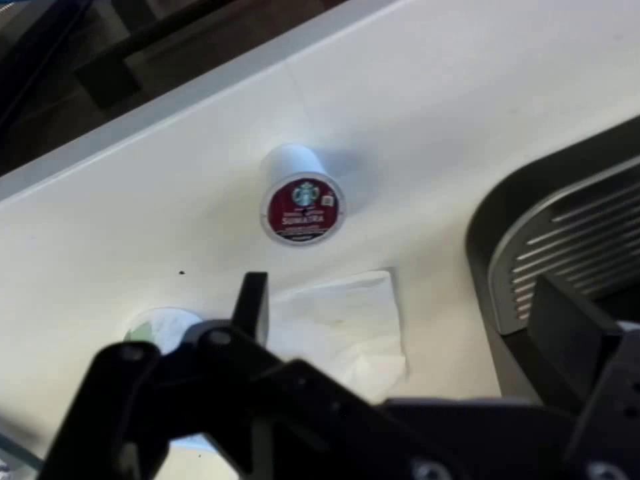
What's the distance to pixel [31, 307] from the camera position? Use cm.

It's about 32.2cm away.

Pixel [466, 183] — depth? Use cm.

Maybe 33.6cm.

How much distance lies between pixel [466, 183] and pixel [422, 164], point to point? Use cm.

That's roughly 3.9cm.

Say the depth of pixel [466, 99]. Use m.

Looks like 0.296m.

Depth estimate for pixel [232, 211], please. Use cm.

Around 30.8cm.

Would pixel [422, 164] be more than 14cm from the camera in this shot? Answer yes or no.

yes

